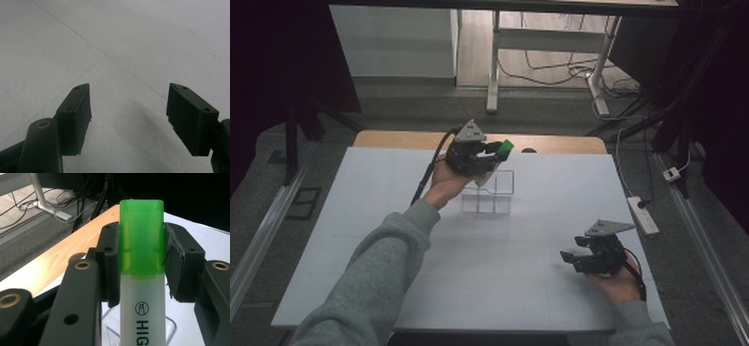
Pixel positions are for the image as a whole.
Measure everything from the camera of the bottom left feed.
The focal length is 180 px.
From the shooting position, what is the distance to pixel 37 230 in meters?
1.544

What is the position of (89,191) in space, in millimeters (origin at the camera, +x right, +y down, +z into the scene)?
(-228, -618, 1683)

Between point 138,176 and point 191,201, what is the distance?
0.375m

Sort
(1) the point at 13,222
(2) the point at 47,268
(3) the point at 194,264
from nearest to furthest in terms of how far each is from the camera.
1. (3) the point at 194,264
2. (2) the point at 47,268
3. (1) the point at 13,222

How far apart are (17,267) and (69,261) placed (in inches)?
39.86

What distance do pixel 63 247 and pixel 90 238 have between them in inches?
2.64

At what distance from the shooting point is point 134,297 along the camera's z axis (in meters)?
0.096

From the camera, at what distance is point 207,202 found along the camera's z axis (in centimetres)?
101.5

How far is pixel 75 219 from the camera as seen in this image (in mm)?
1625

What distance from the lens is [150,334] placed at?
0.309 ft

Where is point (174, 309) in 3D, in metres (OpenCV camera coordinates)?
(0.095, 0.080, 0.290)

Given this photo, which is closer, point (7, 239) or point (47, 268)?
point (47, 268)

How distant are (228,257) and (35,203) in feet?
5.977

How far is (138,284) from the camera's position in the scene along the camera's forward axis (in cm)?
9.5

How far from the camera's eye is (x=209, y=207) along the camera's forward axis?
3.366 feet

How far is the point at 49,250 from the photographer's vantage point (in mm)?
438

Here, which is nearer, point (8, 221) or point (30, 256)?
point (30, 256)

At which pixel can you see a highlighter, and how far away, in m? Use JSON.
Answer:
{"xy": [142, 281], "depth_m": 0.095}
